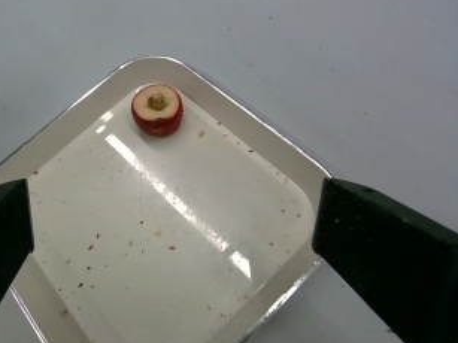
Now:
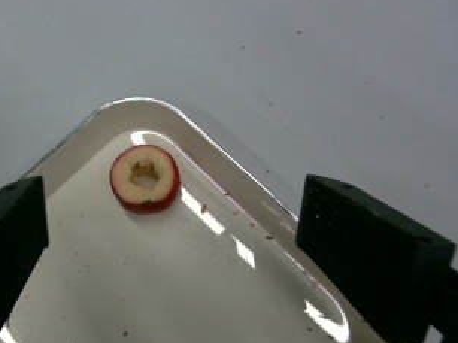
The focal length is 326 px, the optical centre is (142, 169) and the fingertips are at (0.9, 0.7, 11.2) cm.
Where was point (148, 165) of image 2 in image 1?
[160, 98]
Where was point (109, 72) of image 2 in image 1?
[128, 47]
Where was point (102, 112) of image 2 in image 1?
[122, 68]
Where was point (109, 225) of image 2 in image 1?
[129, 148]
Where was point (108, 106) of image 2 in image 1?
[127, 64]
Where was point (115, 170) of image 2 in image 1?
[136, 100]
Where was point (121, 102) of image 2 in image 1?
[138, 59]
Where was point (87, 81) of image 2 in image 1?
[111, 54]
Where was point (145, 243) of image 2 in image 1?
[157, 159]
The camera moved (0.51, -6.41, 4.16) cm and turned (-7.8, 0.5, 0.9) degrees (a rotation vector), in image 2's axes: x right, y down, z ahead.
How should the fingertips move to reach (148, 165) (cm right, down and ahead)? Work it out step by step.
Same point in image 1: (160, 98)
Lens distortion: small
Without the rotation = (160, 98) rotated by (7.8, -0.5, -0.9) degrees = (156, 50)
Parallax in y = 50 - 165 = -115 px
Pixels from centre = 50 - 169 = -119 px
Depth = (focal length * move down - pixels from centre * move ahead) / parallax = (326 * (-6.41) - (-119) * 4.16) / (-115) = (-2089.66 - (-495.04)) / (-115) = -1594.62 / (-115) = 13.9 cm
Right of the camera = (x - centre x) * depth / focal length = (148 - 142) * 13.9 / 326 = 0.3 cm
Down from the camera = (y - centre y) * depth / focal length = (165 - 169) * 13.9 / 326 = -0.2 cm
Offset = (right, down, depth) - fingertips = (0.3, -0.2, 13.9) - (0.9, 0.7, 11.2) = (-0.6, -0.9, 2.7) cm
Would the fingertips close on that exact spot? no
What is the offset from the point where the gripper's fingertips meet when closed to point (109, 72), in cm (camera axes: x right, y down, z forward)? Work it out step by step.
Same point in image 1: (128, 47)
Lens distortion: small
Without the rotation = (128, 47) rotated by (7.8, -0.5, -0.9) degrees = (122, -6)
Parallax in y = -6 - 72 = -78 px
Pixels from centre = -6 - 169 = -175 px
Depth = (focal length * move down - pixels from centre * move ahead) / parallax = (326 * (-6.41) - (-175) * 4.16) / (-78) = (-2089.66 - (-728)) / (-78) = -1361.66 / (-78) = 17.5 cm
Right of the camera = (x - centre x) * depth / focal length = (109 - 142) * 17.5 / 326 = -1.8 cm
Down from the camera = (y - centre y) * depth / focal length = (72 - 169) * 17.5 / 326 = -5.2 cm
Offset = (right, down, depth) - fingertips = (-1.8, -5.2, 17.5) - (0.9, 0.7, 11.2) = (-2.7, -5.9, 6.3) cm
Would the fingertips close on that exact spot? no
